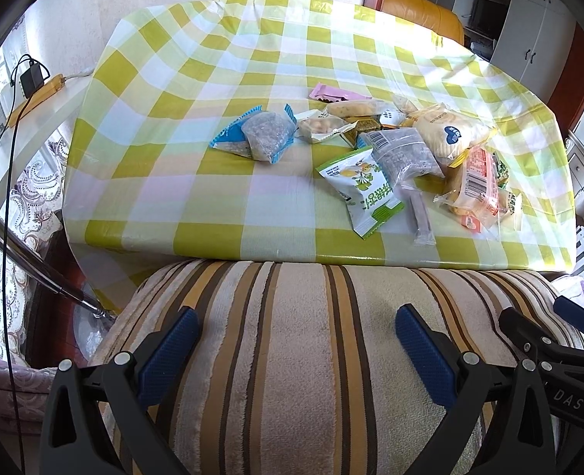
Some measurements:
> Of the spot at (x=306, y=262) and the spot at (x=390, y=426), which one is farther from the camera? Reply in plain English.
The spot at (x=306, y=262), it's more distant.
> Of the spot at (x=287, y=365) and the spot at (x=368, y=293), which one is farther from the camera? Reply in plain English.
The spot at (x=368, y=293), it's more distant.
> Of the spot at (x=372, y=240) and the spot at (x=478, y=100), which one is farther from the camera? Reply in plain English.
The spot at (x=478, y=100), it's more distant.
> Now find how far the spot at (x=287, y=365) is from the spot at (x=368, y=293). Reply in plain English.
Approximately 6.3 cm.
